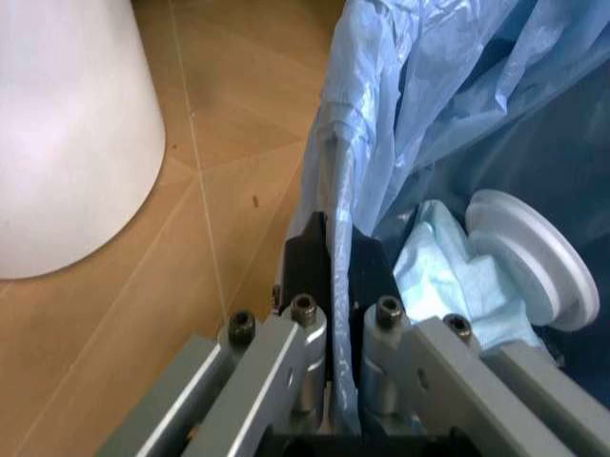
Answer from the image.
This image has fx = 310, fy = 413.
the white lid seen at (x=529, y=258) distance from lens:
20.2 cm.
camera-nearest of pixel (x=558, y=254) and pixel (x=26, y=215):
Pixel (x=558, y=254).
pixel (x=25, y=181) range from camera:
37.9 cm.
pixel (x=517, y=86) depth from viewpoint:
18.5 cm.
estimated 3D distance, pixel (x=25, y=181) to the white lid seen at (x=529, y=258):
52.5 cm.
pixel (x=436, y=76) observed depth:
15.5 cm.
